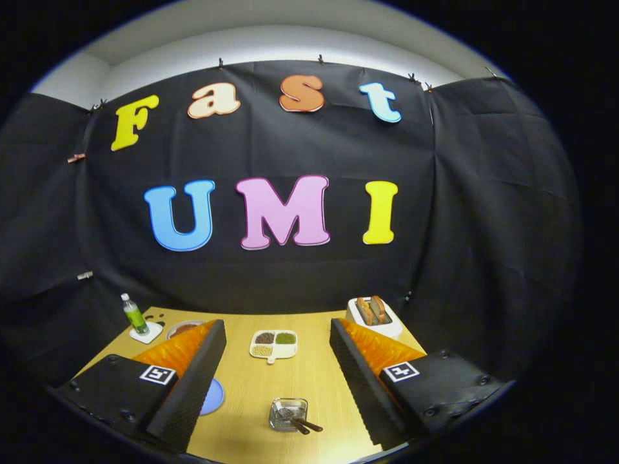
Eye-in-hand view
(1) Distance to the green bottle located at <135, 314> exceeds distance to the wooden table located at <249, 386> by how much? Round it.
Solution: 12 cm
(2) Distance to the spot at <130, 202> exceeds distance to the white divided dish located at <273, 345> by how much? Round it.
Solution: 9 cm
(3) Distance to the spot at <271, 328> exceeds distance to the white toaster located at <374, 317> by how much? Round it.
Solution: 19 cm
(4) What distance separates the wooden table located at <249, 386> from the white divided dish located at <273, 345>? Round it.
Solution: 20 cm
(5) What's the z-distance of the spot at <276, 135> from the camera? Round it.
Solution: 78 cm
(6) I need to know which of the spot at <142, 115> and the spot at <322, 368> is farther from the camera.
Solution: the spot at <142, 115>
(7) Give the 3D distance separating the white toaster located at <374, 317> and the green bottle located at <135, 314>. Round it.
Solution: 83 cm
(8) If I'm looking through this camera, how far away is the spot at <345, 116>? Round it.
Solution: 81 cm
